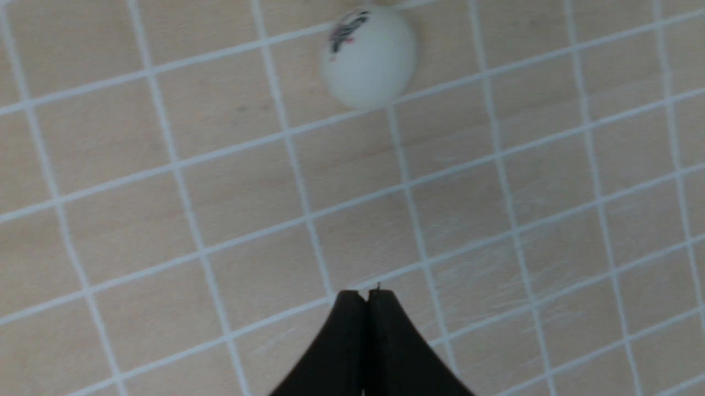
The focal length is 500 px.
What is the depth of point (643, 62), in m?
0.251
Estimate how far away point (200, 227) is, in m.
0.216
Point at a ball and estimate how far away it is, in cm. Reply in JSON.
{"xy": [368, 54], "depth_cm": 18.7}
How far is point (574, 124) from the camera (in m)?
0.247
